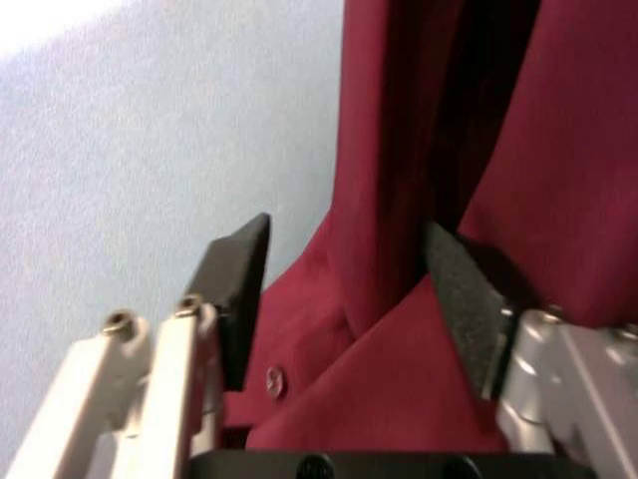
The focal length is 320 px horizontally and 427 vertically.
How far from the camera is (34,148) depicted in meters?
0.364

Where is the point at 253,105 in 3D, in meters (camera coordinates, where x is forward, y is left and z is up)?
(0.465, 0.089, 0.145)

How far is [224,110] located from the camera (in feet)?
1.472

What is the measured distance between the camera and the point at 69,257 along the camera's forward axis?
387mm

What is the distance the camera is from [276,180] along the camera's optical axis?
1.608 feet

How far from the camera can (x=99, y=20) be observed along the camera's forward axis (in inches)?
14.96

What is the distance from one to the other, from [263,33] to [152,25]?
144 millimetres

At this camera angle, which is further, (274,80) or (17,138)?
(274,80)

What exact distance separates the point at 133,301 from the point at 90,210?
0.324ft

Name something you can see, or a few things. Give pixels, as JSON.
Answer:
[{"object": "red cloth", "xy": [558, 169]}]

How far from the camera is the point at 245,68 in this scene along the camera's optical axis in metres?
0.455

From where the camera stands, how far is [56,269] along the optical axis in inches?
15.06

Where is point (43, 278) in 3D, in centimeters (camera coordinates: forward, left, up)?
(37.8, 31.9, -3.4)

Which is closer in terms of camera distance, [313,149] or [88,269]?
[88,269]

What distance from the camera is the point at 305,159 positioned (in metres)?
0.507

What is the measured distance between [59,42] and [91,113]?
0.062 metres

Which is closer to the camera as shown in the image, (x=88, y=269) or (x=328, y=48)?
(x=88, y=269)

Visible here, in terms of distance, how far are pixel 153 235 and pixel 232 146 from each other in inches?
5.46
